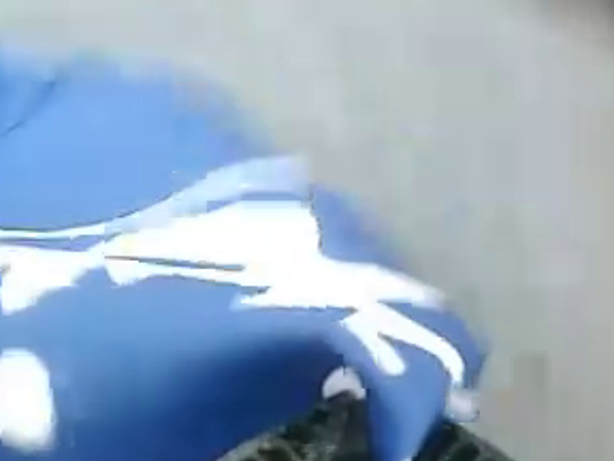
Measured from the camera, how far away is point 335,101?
14.22 inches

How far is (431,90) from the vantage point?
367 mm

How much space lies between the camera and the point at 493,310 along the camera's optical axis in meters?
0.341

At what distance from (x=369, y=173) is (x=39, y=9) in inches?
5.08

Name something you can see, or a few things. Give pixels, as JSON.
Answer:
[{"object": "blue shirt", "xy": [20, 393]}]

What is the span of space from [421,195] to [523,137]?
0.048 metres

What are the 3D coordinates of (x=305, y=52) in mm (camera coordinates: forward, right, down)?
(367, 0, -66)

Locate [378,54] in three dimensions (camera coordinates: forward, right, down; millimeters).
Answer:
(370, 27, -67)

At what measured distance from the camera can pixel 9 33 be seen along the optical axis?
0.357 meters

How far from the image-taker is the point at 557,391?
13.08 inches

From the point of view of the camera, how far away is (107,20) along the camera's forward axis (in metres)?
0.363

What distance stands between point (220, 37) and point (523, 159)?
121 mm

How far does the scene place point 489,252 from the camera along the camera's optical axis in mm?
348

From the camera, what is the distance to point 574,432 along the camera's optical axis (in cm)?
32.8

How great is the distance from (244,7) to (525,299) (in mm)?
150
